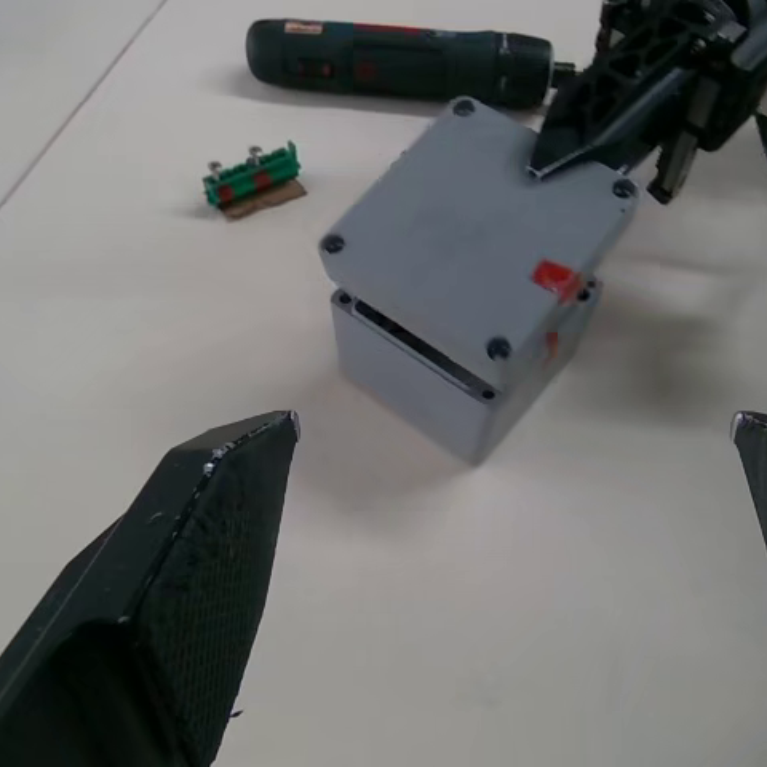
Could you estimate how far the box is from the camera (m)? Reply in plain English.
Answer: Its depth is about 0.198 meters.
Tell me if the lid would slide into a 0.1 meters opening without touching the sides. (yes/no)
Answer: Yes.
